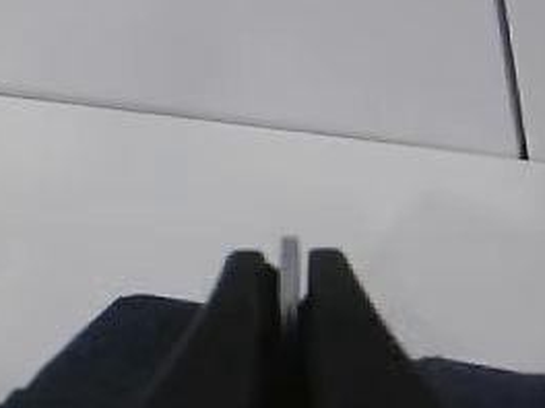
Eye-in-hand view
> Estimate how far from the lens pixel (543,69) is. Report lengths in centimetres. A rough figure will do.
40 centimetres
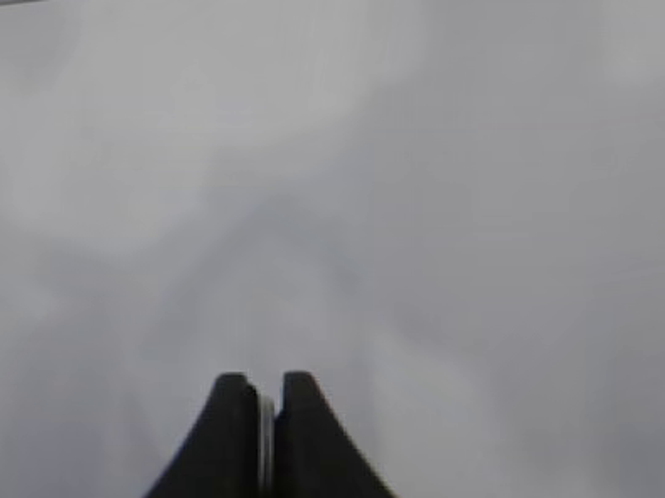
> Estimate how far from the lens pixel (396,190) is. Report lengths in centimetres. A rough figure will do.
27 centimetres
